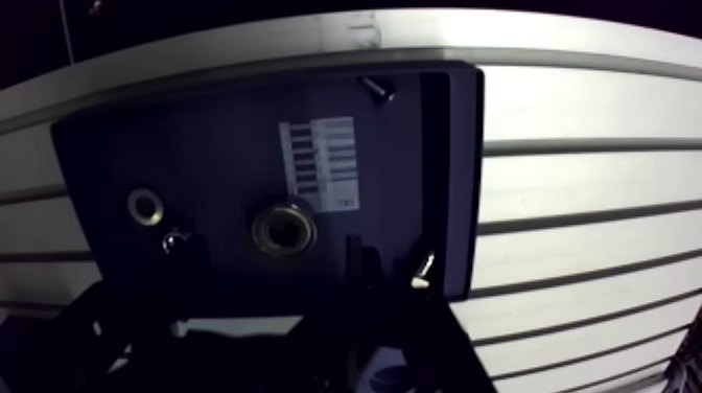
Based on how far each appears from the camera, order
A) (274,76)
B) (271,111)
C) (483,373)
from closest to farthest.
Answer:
(483,373)
(274,76)
(271,111)

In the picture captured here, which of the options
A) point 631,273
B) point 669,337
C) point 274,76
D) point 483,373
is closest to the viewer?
point 483,373

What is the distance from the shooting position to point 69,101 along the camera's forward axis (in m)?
0.185

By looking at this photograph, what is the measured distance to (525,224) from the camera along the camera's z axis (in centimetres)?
22.8

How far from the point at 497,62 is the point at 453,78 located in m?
0.046

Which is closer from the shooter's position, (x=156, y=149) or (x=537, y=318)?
(x=156, y=149)

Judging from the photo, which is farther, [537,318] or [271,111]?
[537,318]

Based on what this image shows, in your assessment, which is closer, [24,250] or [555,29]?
[555,29]

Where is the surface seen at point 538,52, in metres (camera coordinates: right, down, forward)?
(0.101, -0.082, 0.183)

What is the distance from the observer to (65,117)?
0.161 meters

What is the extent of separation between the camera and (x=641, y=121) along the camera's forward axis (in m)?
0.194

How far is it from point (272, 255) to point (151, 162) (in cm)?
8.3

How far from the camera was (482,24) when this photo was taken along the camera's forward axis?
173mm

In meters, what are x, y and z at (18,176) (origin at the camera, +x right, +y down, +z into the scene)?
(-0.221, -0.021, 0.202)

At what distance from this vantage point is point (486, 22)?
0.173 m

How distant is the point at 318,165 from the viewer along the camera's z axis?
19.9 cm

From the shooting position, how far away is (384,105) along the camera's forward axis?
0.184 metres

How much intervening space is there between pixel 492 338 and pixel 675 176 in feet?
0.599

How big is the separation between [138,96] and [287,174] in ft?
0.281

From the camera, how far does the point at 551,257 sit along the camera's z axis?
23.8 centimetres

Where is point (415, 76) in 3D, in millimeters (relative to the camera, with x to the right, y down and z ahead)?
(32, -61, 178)

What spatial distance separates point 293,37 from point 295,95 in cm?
2.9

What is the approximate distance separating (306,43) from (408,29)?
49mm
